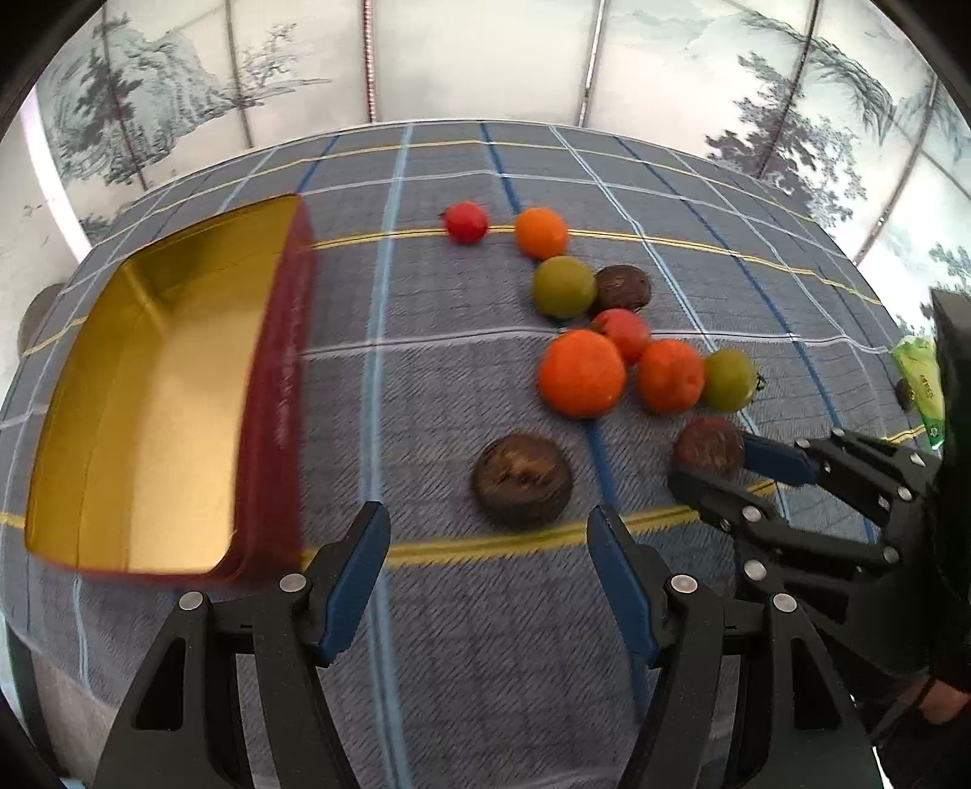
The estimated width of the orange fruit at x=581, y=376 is 39 millimeters.
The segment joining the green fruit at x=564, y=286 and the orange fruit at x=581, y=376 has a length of 62 millimeters.
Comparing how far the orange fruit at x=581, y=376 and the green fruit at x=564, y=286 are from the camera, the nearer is the orange fruit.
